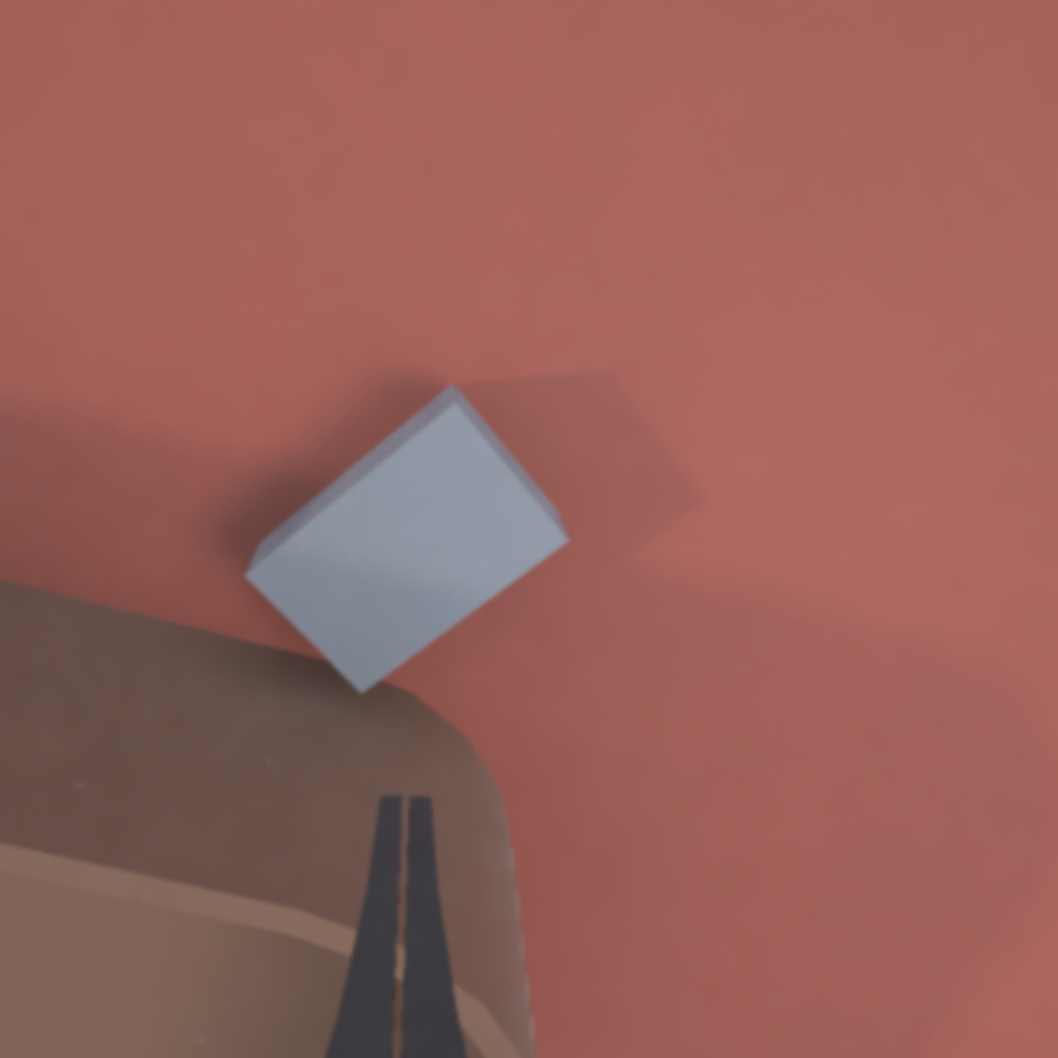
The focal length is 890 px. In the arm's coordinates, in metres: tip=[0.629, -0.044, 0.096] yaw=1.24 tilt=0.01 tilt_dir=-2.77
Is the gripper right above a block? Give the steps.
Block: pixel (406, 542)
Where the gripper would land: (417, 557)
Offset right in the picture ≈ -0.002 m
Offset up in the picture ≈ 0.003 m
Picture right, in the arm's axes = (cos(yaw), sin(yaw)) = (cos(1.24), sin(1.24)) = (0.325, 0.946)
Picture up, in the arm's axes = (-sin(yaw), cos(yaw)) = (-0.946, 0.325)
Move = offset right × picture right + offset up × picture up = -0.002 × (0.325, 0.946) + 0.003 × (-0.946, 0.325) = (-0.003, -0.001) m
Target = tip + move = (0.629, -0.044) + (-0.003, -0.001) = (0.626, -0.045) m
Length of the move = √((-0.003)² + (-0.001)²) = 0.003 m
Lined up (within 0.02 m)? 0.003 < 0.02, so yes
